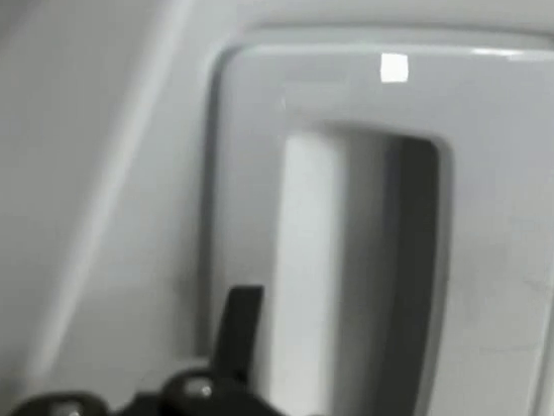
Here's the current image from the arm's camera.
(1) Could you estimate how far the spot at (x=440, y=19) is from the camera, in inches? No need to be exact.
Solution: Approximately 6in
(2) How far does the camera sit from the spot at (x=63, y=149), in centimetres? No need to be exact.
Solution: Approximately 12cm
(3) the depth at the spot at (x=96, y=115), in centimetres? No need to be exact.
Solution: Approximately 11cm
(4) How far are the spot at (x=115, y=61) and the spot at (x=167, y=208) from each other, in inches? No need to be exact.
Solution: Approximately 2in
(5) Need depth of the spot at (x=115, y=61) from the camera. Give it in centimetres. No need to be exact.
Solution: Approximately 11cm
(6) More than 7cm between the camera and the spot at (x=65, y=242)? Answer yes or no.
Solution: Yes
